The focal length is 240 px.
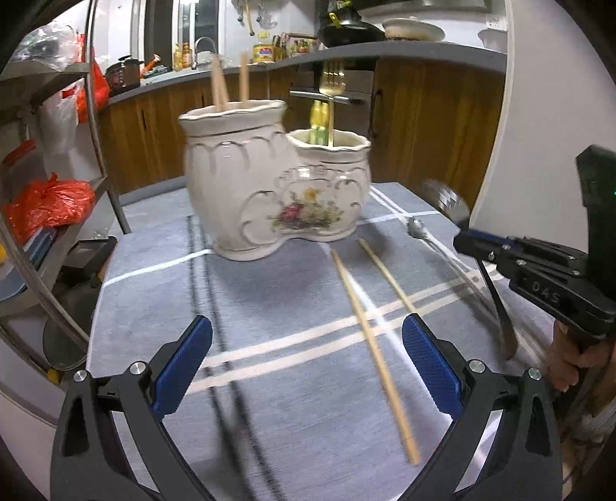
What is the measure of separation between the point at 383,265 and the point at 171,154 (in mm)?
1576

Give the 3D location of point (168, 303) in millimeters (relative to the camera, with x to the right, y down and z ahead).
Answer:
(-114, 42, 173)

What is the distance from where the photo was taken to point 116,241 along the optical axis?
684 millimetres

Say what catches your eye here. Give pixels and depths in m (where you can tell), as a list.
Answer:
- metal shelf rack (58,231)
- fork (447,199)
- grey striped cloth (270,308): 0.176 m
- white double ceramic holder (270,193): 0.172 m

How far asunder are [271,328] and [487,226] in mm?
336

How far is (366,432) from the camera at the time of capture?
4.17 inches

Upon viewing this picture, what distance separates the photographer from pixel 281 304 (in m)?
0.180

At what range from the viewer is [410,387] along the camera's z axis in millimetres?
126

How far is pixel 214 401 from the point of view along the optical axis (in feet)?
0.388

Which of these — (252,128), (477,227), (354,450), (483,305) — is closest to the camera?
(354,450)

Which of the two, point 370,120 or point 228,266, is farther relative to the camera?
point 370,120

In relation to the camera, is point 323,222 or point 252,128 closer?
point 252,128

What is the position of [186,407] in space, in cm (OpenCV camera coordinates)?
(-7.4, 9.7, 11.2)

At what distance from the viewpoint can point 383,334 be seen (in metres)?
0.159

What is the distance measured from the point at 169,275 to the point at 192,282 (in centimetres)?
2.9

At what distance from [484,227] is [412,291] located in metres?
0.217

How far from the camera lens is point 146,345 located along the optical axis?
141 millimetres

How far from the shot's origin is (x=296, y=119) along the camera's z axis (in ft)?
3.462
